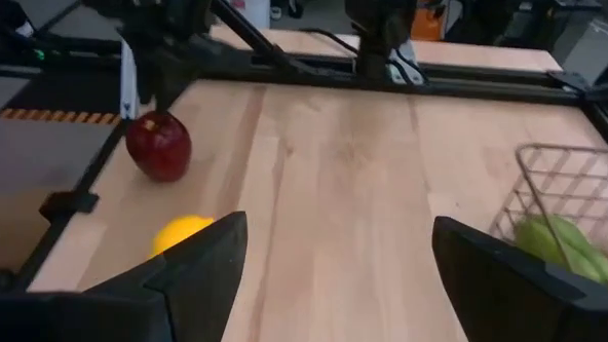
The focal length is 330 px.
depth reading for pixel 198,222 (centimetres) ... 33.4
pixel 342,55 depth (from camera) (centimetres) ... 62.5
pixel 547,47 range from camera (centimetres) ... 185.2
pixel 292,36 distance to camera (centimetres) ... 67.1
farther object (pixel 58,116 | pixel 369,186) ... pixel 58,116
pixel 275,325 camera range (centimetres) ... 31.3
